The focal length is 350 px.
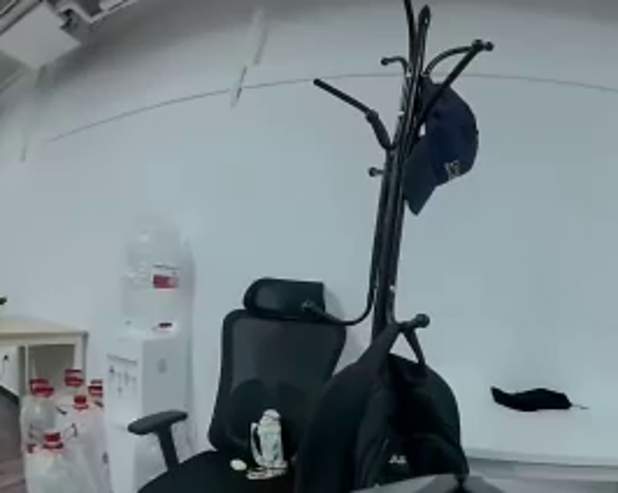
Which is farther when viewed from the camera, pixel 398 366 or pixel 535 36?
pixel 535 36

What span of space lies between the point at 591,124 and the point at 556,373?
1076 millimetres

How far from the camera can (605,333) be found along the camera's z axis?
3.101ft

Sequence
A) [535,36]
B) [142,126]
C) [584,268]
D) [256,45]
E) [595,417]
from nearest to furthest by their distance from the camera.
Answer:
[595,417]
[584,268]
[535,36]
[256,45]
[142,126]

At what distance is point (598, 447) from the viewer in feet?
1.753

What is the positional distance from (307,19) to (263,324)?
1638 mm

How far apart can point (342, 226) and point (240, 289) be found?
554mm

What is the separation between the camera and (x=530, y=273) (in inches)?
44.29

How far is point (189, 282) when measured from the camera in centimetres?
181.0

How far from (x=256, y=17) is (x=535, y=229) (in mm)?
1998

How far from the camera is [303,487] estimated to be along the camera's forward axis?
477 mm

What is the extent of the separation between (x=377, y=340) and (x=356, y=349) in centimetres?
85.2

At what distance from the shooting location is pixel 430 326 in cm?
125.3

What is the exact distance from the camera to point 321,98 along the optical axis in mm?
1721

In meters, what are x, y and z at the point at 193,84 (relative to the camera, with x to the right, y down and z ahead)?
(-0.711, -0.943, 2.152)

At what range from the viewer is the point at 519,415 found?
851 millimetres

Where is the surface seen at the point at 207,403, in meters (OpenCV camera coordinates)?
(-0.518, 0.720, 1.656)

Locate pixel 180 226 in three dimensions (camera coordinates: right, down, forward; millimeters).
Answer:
(-663, -108, 1921)

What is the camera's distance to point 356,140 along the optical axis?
1.581 metres

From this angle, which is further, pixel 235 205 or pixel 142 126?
pixel 142 126

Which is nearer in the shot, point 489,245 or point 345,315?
point 489,245

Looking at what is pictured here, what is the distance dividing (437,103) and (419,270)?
0.811m

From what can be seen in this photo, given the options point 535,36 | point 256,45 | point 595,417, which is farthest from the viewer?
point 256,45
